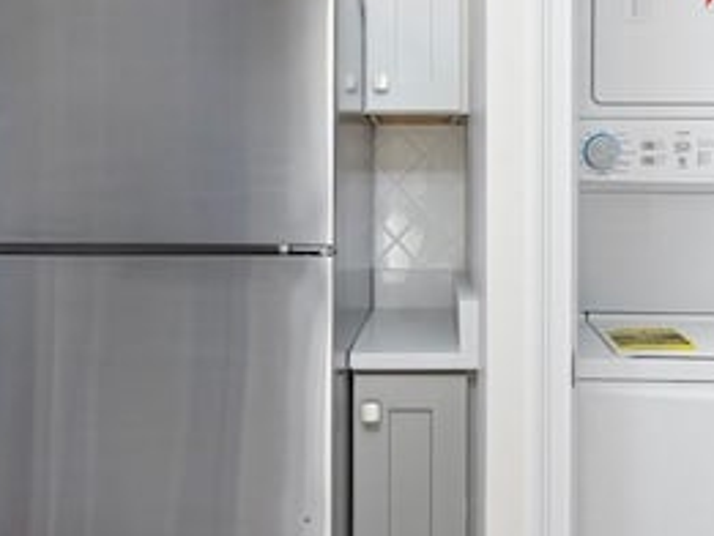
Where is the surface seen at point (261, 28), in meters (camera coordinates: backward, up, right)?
(-1.54, 0.41, -0.16)

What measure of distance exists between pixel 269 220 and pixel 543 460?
60 centimetres

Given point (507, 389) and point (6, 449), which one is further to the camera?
point (6, 449)

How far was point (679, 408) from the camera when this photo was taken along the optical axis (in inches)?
57.4

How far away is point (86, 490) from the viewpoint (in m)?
1.64

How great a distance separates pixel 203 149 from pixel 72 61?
270mm

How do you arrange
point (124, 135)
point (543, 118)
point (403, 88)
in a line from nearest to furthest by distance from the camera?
point (543, 118) → point (124, 135) → point (403, 88)

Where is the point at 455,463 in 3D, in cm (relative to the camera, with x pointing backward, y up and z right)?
(-182, -38, 20)

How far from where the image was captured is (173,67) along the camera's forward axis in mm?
1561

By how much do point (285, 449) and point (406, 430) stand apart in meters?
0.31

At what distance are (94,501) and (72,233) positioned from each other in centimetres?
46

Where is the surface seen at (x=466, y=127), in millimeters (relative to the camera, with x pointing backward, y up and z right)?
(-2385, 378, 296)

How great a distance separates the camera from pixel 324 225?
156cm

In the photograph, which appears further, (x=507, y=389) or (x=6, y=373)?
(x=6, y=373)

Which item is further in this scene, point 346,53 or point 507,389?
point 346,53

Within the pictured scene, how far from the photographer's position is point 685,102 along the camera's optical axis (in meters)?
1.54

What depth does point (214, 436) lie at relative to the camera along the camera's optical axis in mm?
1609

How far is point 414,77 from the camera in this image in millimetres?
2146

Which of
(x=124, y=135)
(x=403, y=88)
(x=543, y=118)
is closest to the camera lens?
(x=543, y=118)

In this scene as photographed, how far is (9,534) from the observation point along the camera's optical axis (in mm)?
1664

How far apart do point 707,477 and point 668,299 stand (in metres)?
0.45

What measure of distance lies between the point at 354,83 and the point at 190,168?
537 millimetres

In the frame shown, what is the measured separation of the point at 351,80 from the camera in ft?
6.28
